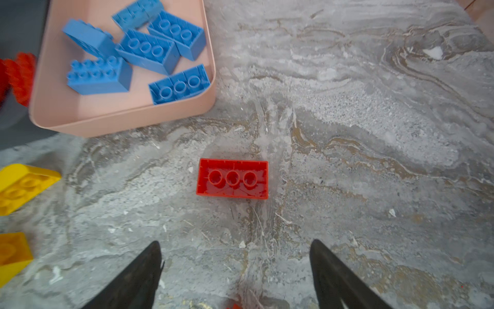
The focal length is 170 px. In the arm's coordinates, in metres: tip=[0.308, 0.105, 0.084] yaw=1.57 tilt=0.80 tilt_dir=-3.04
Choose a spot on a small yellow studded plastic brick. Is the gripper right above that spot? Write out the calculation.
Small yellow studded plastic brick: at (31, 176)
Where the gripper would land: (240, 234)
Gap right in the picture ≈ -0.204 m
Gap up in the picture ≈ 0.051 m
Picture right, in the arm's axes = (cos(yaw), sin(yaw)) = (cos(1.57), sin(1.57)) = (0.001, 1.000)
Picture up, in the arm's axes = (-sin(yaw), cos(yaw)) = (-1.000, 0.001)
Move = gap right * picture right + gap up * picture up = -0.204 * (0.001, 1.000) + 0.051 * (-1.000, 0.001) = (-0.051, -0.204) m
Goal = tip + move = (0.308, 0.105) + (-0.051, -0.204) = (0.257, -0.099) m
Distance to move = sqrt((-0.051)^2 + (-0.204)^2) = 0.210 m
Lined up (within 0.02 m)? 0.210 >= 0.02, so no
